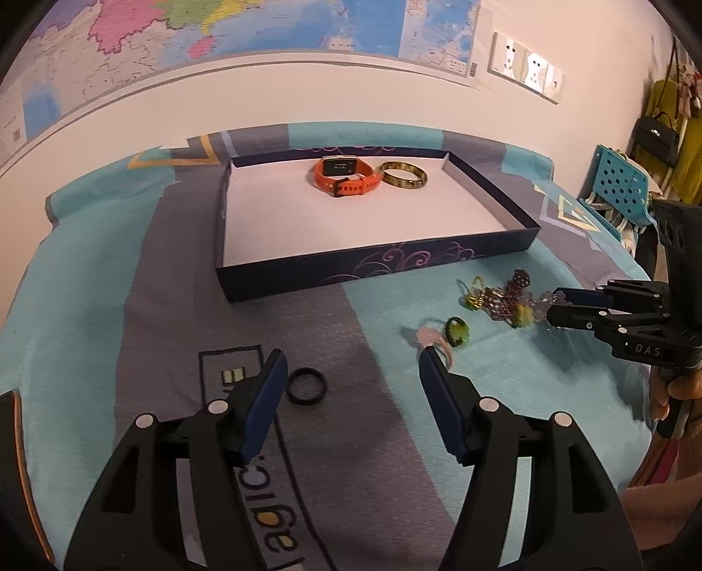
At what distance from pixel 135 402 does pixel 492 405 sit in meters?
0.178

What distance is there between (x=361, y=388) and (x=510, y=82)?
0.568 meters

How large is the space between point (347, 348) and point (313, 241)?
96 mm

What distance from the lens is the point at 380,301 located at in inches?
7.16

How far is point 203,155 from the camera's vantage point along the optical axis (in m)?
0.293

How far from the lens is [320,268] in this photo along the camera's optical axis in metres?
0.171

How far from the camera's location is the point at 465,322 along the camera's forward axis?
0.536 ft

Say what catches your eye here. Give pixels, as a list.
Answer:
- black ring (306, 385)

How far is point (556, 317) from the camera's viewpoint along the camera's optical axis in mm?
164

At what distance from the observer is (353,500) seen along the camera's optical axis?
9.6cm

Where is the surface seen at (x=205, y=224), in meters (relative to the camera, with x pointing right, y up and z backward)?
(-0.136, 0.055, -0.219)

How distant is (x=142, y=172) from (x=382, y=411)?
40.1cm

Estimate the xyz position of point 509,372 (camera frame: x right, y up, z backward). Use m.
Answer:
(0.104, -0.059, -0.150)

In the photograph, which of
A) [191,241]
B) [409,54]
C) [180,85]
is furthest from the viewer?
[409,54]

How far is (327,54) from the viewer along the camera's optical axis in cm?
26.3

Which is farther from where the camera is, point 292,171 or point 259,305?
point 292,171

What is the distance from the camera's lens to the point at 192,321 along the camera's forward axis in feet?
0.500

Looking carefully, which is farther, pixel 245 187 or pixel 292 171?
pixel 292 171
